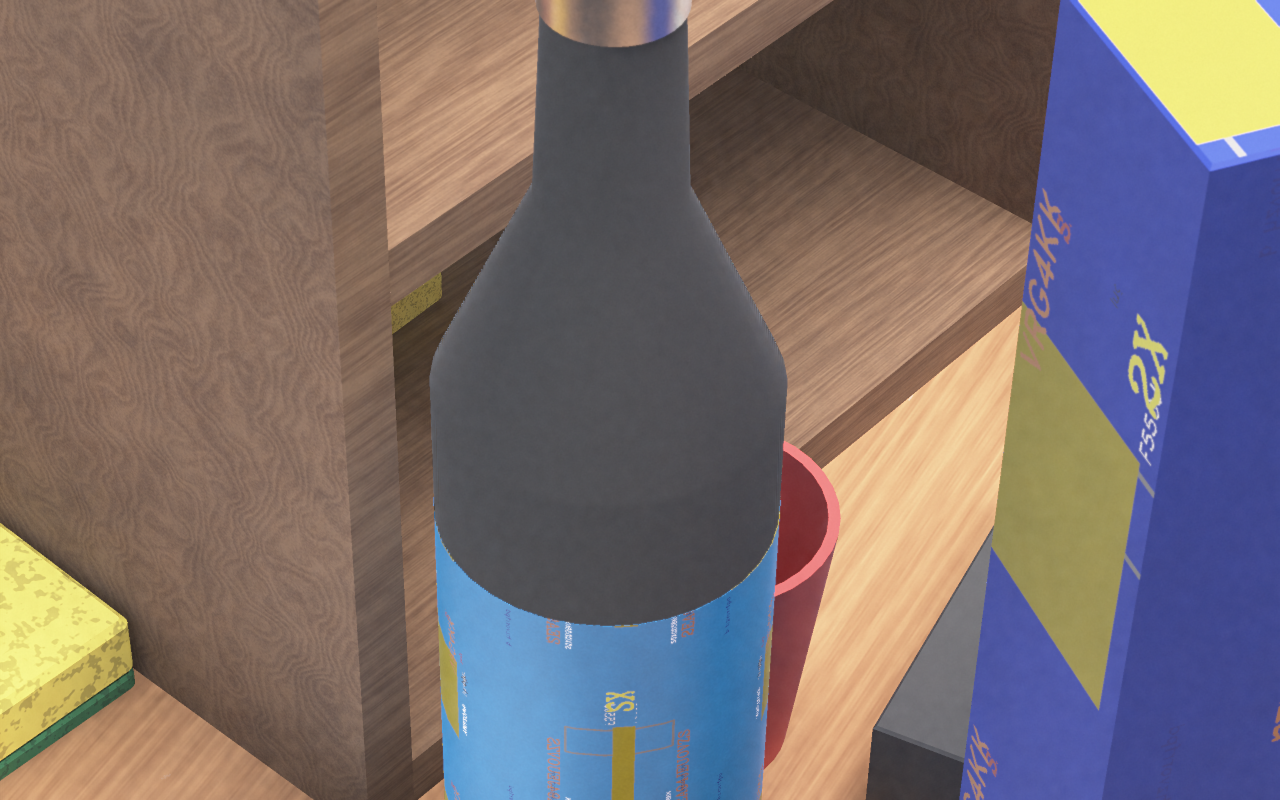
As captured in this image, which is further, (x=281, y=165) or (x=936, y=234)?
(x=936, y=234)

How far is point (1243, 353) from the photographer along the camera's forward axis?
577 mm

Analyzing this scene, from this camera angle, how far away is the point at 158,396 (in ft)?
2.590

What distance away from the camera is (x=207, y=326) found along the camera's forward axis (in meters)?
0.756

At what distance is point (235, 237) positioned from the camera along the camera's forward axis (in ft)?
2.384

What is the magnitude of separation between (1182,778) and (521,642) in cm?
14.3

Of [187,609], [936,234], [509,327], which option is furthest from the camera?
[936,234]

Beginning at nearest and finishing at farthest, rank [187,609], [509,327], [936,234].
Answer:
[509,327]
[187,609]
[936,234]

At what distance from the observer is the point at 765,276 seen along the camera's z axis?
978 mm

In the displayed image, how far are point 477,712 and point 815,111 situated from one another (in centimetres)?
36.5

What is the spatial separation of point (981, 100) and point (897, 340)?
0.272 ft

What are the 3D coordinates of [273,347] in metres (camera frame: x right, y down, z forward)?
(-0.083, -0.012, 0.740)

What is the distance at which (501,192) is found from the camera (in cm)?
74.3

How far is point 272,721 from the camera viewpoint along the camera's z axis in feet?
2.750

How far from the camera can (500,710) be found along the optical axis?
0.716 metres

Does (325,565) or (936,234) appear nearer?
(325,565)

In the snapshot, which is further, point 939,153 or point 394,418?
point 939,153

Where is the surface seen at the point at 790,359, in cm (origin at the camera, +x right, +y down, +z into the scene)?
(4.4, -1.2, 95.0)

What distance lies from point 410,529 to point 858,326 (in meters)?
0.155

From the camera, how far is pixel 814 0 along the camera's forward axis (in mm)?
812

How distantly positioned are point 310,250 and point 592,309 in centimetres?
8.7

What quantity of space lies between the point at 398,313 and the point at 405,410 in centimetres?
3.4

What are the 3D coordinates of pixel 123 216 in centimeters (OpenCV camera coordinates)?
(-12.0, -4.3, 75.6)
